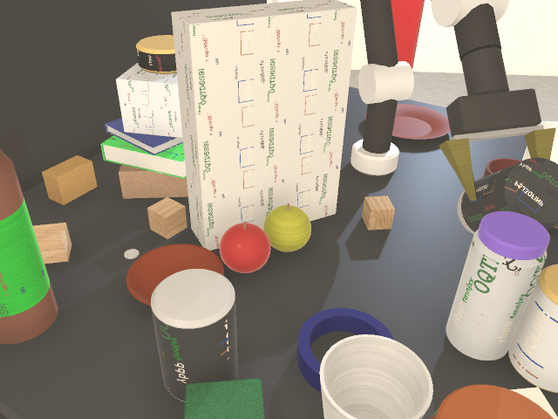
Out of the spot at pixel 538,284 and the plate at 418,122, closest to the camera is the spot at pixel 538,284.
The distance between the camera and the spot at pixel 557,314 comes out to 18 inches.
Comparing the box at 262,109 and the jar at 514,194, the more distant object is the box.
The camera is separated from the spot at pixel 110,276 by 24 inches.
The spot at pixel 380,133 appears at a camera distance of 32 inches.
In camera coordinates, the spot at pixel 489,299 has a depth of 19 inches.
